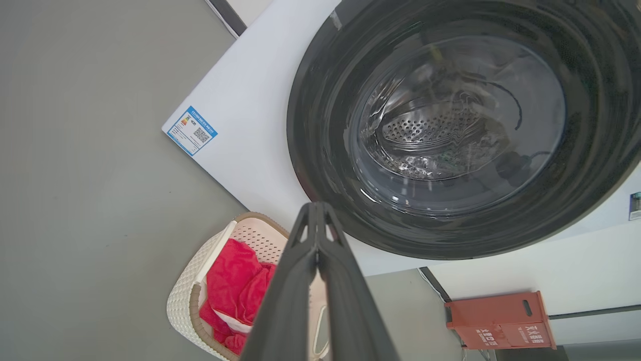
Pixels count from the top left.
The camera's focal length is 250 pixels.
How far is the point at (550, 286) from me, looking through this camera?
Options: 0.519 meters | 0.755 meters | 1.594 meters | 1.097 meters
1.097 meters
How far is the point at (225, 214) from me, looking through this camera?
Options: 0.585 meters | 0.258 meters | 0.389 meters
0.585 meters
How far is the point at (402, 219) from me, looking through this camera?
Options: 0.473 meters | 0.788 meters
0.473 meters
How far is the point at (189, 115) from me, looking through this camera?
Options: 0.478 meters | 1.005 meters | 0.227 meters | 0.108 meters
0.478 meters
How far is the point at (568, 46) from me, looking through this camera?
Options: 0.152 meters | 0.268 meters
0.268 meters
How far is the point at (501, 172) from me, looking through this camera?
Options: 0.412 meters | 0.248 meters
0.412 meters
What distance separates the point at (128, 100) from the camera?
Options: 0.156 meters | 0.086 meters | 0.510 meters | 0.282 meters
0.510 meters
